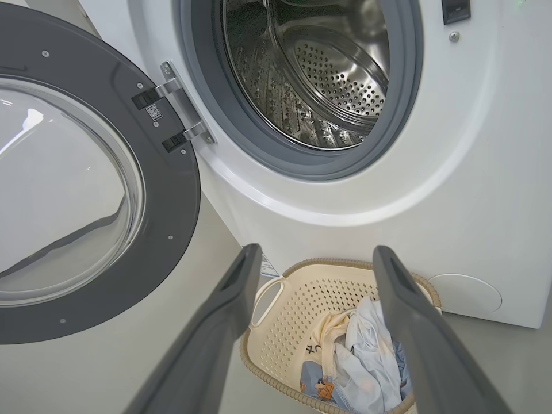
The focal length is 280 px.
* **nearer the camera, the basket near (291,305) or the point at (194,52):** The point at (194,52).
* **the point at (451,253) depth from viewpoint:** 14.1in.
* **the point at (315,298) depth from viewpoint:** 21.5in.
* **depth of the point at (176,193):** 19.0in.
